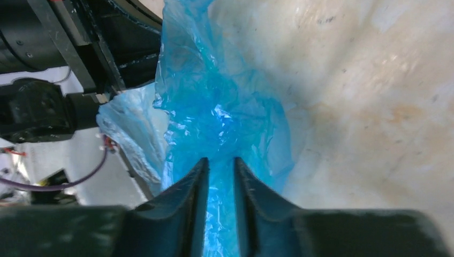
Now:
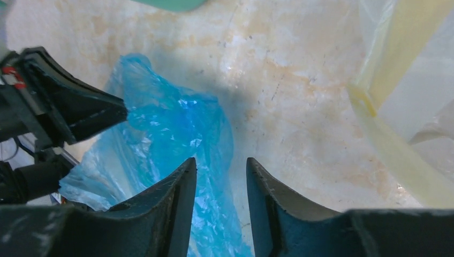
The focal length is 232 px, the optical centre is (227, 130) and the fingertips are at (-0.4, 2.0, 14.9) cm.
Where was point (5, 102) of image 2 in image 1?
[36, 19]
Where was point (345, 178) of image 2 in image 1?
out of view
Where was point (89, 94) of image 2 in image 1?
[149, 25]
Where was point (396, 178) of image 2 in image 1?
out of view
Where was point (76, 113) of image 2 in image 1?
[129, 50]
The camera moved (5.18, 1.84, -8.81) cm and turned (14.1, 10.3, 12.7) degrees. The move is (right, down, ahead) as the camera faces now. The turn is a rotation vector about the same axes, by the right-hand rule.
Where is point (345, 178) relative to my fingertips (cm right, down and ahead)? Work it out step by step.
In image 1: out of view, so can't triangulate
Estimated depth ~ 19.1 cm
Right of the camera = (x - centre x) * depth / focal length = (345 - 227) * 19.1 / 232 = 9.7 cm
Down from the camera = (y - centre y) * depth / focal length = (178 - 130) * 19.1 / 232 = 4.0 cm
From the fingertips = (right, down, depth) - fingertips = (9.7, 4.0, 19.1) - (-0.4, 2.0, 14.9) = (10.1, 2.0, 4.2) cm
Between the fingers? no
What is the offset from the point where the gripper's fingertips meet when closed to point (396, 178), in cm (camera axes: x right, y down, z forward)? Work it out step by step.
In image 1: out of view, so can't triangulate
Estimated depth ~ 16.5 cm
Right of the camera ~ 12.2 cm
Down from the camera ~ 3.5 cm
From the fingertips = (right, down, depth) - fingertips = (12.2, 3.5, 16.5) - (-0.4, 2.0, 14.9) = (12.6, 1.5, 1.6) cm
Between the fingers? no
